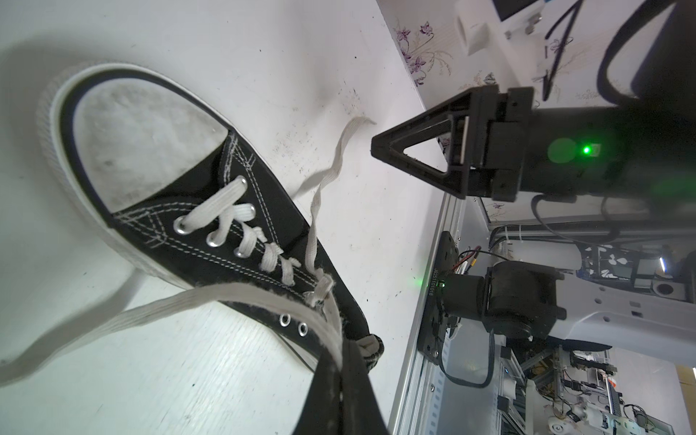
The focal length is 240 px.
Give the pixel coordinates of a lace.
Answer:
[331, 336]

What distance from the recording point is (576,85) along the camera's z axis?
1.351 feet

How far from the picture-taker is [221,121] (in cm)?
13.9

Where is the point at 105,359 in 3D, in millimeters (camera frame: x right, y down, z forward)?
(-122, 67, 121)

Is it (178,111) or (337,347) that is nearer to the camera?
(337,347)

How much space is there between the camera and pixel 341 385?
0.233ft

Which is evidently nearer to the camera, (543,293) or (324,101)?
(324,101)

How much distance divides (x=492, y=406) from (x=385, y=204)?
63.2 centimetres

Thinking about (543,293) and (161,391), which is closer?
(161,391)

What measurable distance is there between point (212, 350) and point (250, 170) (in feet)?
0.367

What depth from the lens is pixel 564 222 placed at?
0.611 m

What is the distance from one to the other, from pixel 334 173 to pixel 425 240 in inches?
8.56

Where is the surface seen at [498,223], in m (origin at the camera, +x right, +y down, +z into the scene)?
(0.423, 0.016, 0.697)

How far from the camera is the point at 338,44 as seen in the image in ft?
0.885

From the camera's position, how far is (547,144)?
0.546 ft

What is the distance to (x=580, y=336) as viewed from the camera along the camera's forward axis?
29.4cm

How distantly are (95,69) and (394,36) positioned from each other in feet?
1.561

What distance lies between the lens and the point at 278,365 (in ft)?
0.633
